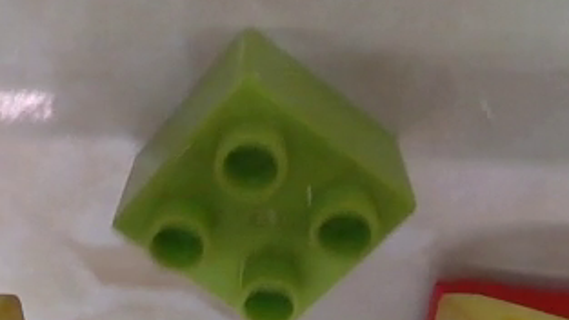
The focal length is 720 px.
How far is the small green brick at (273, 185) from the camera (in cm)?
11.0
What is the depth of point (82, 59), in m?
0.114
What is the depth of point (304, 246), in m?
0.103
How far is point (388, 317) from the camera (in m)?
0.130
